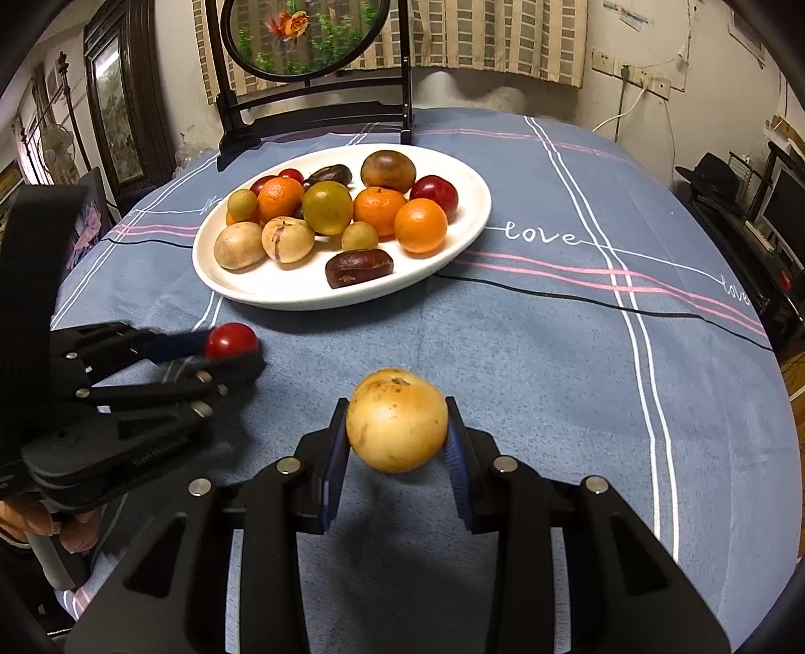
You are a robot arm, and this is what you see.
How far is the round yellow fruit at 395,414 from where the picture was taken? 9.3 centimetres
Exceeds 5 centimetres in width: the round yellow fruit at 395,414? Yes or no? no
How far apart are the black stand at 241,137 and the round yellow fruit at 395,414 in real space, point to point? 62.4 centimetres
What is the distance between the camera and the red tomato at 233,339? 15.9 centimetres
